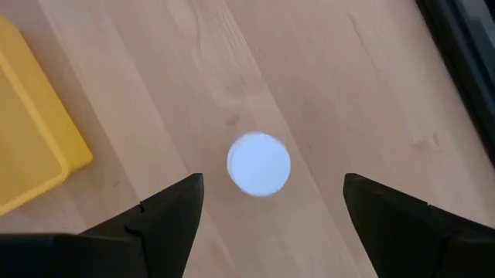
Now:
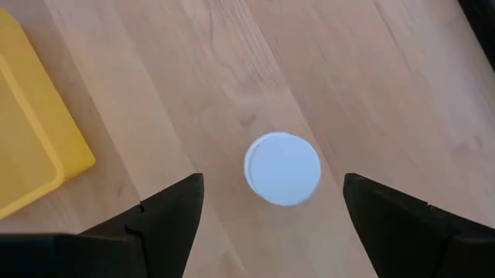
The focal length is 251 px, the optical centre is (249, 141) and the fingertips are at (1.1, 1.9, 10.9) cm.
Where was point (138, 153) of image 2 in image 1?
[132, 151]
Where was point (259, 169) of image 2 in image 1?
[239, 166]
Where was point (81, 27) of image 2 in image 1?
[76, 30]
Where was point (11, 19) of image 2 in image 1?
[10, 24]
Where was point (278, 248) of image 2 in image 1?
[258, 235]
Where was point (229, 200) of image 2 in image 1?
[216, 193]
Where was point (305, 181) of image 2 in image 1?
[277, 175]
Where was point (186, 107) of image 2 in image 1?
[176, 108]
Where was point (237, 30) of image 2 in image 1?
[221, 35]
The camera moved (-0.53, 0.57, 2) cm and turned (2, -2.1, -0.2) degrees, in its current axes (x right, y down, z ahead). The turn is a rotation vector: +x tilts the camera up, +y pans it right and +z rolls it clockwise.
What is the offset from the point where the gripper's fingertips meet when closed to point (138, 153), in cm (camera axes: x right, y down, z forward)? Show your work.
In image 1: (132, 151)
Lens distortion: small
Without the rotation = (132, 151) rotated by (-2, 2.1, 0.2) degrees = (143, 159)
Parallax in y = 159 − 153 = 6 px, too small to triangulate
Estimated depth ≈ 18.4 cm
Right of the camera = (x − centre x) × depth ÷ focal length = (138 − 249) × 18.4 ÷ 251 = -8.1 cm
Down from the camera = (y − centre y) × depth ÷ focal length = (153 − 141) × 18.4 ÷ 251 = 0.9 cm
Offset = (right, down, depth) − fingertips = (-8.1, 0.9, 18.4) − (1.1, 1.9, 10.9) = (-9.2, -1.0, 7.5) cm
If I closed now, would that point be between the fingertips? no
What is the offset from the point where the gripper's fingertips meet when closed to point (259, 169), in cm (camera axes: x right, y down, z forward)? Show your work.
In image 1: (239, 166)
Lens distortion: small
Without the rotation = (239, 166) rotated by (-2, 2.1, 0.2) degrees = (248, 175)
Parallax in x = 248 − 259 = -11 px
Pixels from centre = 248 − 249 = -1 px
Depth = (focal length × move right − pixels from centre × move ahead) ÷ parallax = (251 × (-0.53) − (-1) × 2) ÷ (-11) = (-133.03 − (-2)) ÷ (-11) = -131.03 ÷ (-11) = 11.9 cm
Right of the camera = (x − centre x) × depth ÷ focal length = (259 − 249) × 11.9 ÷ 251 = 0.5 cm
Down from the camera = (y − centre y) × depth ÷ focal length = (169 − 141) × 11.9 ÷ 251 = 1.3 cm
Offset = (right, down, depth) − fingertips = (0.5, 1.3, 11.9) − (1.1, 1.9, 10.9) = (-0.6, -0.6, 1.0) cm
If I closed now, would that point be between the fingertips? maybe
